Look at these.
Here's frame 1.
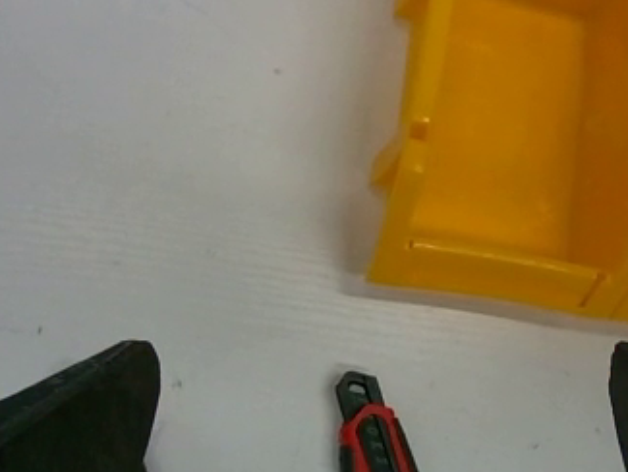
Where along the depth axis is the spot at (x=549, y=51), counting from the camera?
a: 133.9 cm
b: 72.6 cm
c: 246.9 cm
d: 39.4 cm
d
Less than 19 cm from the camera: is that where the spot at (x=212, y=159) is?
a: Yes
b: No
b
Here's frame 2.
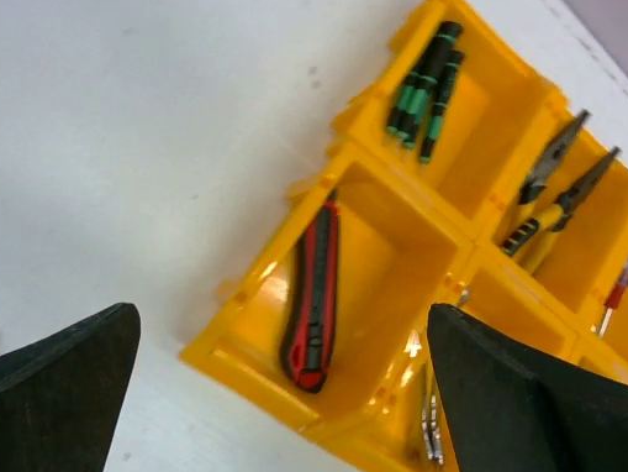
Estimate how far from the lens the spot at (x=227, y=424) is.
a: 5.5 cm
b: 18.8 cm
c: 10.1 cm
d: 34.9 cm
d
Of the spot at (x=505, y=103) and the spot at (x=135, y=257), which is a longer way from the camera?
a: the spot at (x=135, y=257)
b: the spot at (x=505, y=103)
b
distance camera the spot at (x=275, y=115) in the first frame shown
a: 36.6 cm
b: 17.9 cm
a
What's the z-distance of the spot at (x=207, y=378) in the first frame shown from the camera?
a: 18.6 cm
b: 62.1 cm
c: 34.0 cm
c
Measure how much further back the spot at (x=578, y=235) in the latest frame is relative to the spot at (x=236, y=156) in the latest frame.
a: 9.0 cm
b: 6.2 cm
b
